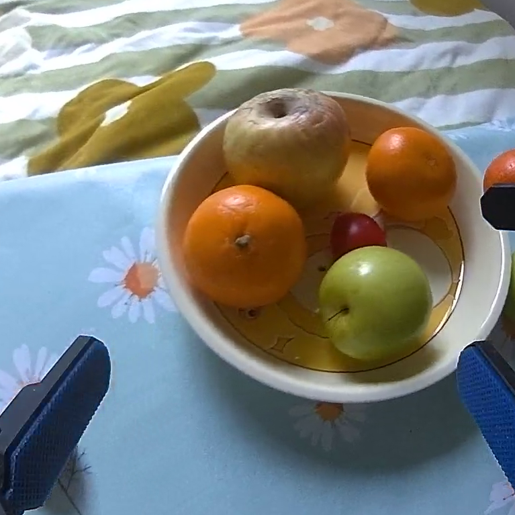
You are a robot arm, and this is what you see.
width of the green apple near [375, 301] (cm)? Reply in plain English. The real width of the green apple near [375, 301] is roughly 5.2 centimetres.
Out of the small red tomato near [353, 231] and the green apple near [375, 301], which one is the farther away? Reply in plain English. Between the green apple near [375, 301] and the small red tomato near [353, 231], the one that lies farther from the camera is the small red tomato.
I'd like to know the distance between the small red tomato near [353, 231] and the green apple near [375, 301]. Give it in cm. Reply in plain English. distance from the small red tomato near [353, 231] to the green apple near [375, 301] is roughly 5.5 centimetres
